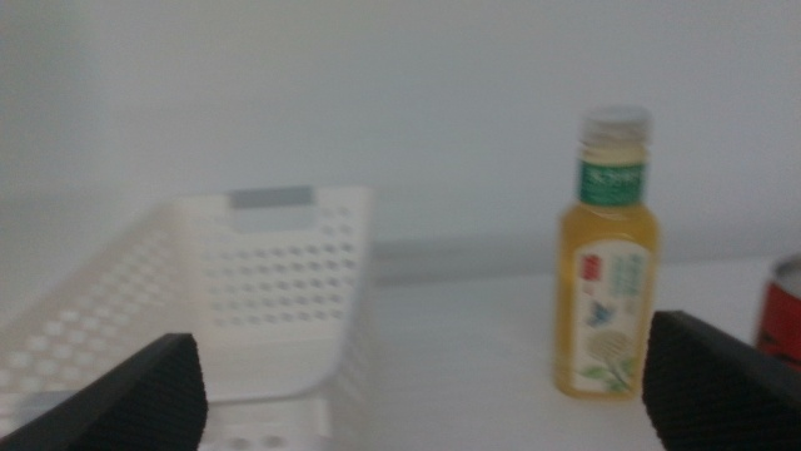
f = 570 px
Which direction of camera yaw, right or left, would take the red can @ (781, 312) farther from the middle of the image?
left
Does the left half of the photo contain less or more of the dustbin @ (270, 295) than the right half?
more
If both were identical tools, which would look smaller to this wrist camera, the red can @ (781, 312) or the dustbin @ (270, 295)?
the dustbin
Moving straight at a fixed speed, which of the red can @ (781, 312) or the dustbin @ (270, 295) would take the camera more seconds to touch?
the dustbin
If a gripper meant to grasp the rightmost of the red can @ (781, 312) or the dustbin @ (270, 295) in the image slipped onto the other one, which did it end up grasping?
the dustbin
